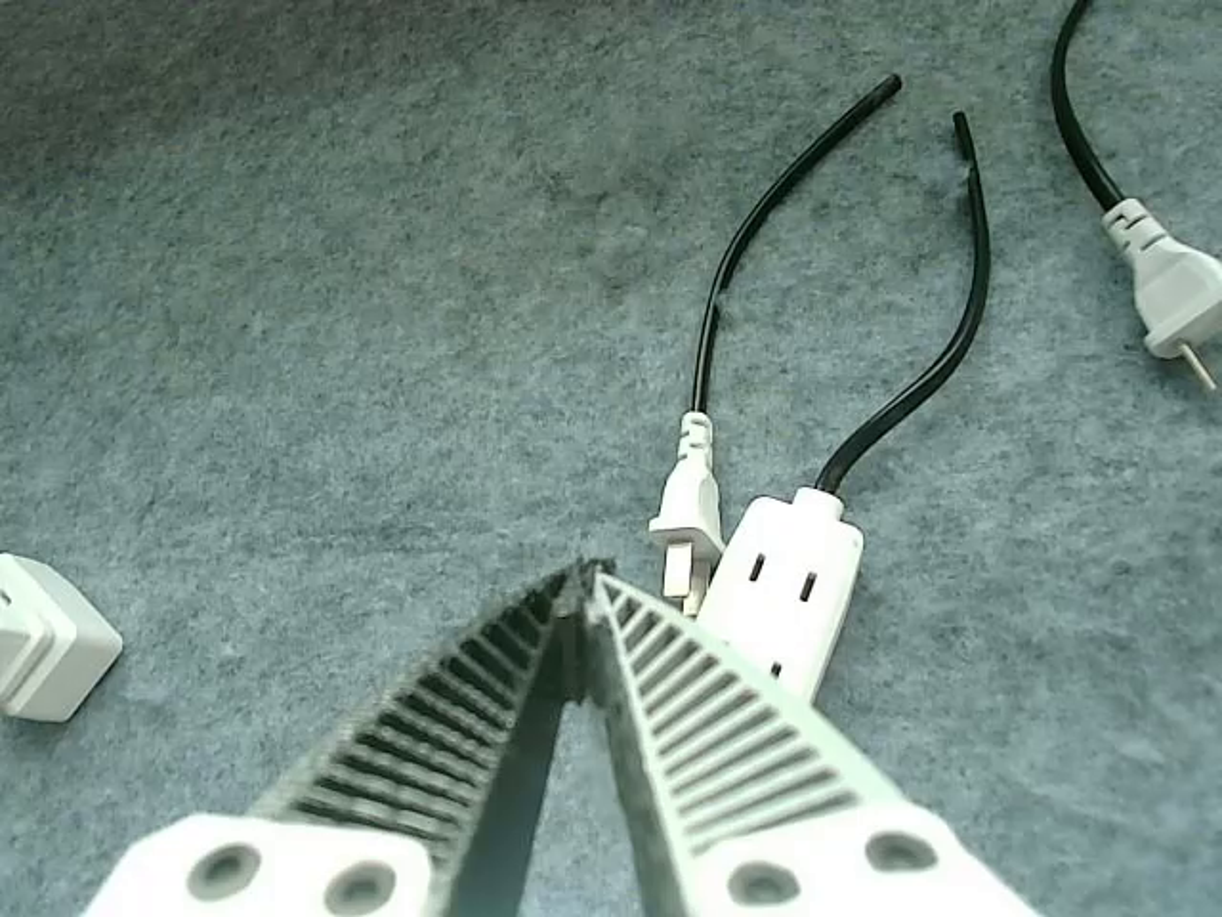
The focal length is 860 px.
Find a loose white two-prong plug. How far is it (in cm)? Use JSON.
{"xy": [686, 509], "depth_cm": 20.4}
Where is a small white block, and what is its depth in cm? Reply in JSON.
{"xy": [39, 640], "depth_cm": 23.6}
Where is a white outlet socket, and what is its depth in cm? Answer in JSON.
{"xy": [793, 587], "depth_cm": 19.1}
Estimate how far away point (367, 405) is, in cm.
26.6
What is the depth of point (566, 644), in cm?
12.2
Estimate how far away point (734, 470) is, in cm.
22.6
